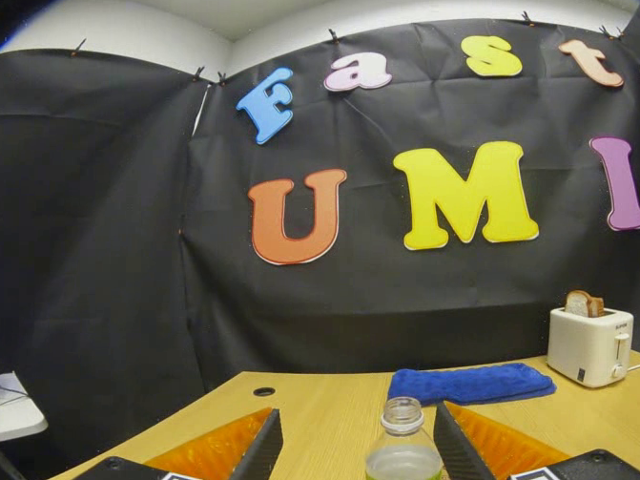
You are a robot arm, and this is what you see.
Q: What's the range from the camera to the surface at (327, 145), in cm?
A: 87.1 cm
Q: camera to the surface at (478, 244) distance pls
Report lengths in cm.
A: 64.7 cm
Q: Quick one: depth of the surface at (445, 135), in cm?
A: 72.5 cm
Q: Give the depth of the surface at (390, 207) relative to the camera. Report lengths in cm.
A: 74.9 cm
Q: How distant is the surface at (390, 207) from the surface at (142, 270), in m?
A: 0.750 m
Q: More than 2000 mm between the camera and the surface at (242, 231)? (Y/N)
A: N
